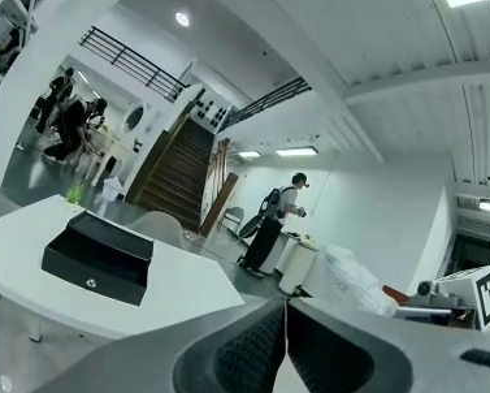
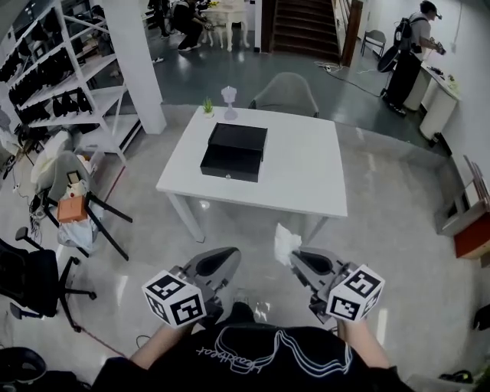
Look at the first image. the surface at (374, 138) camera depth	2.26 meters
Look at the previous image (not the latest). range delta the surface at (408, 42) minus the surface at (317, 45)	-0.63 meters
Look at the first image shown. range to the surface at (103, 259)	0.47 meters
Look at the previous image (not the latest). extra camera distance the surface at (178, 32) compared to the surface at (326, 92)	3.77 meters
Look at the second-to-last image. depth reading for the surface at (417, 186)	1.91 meters
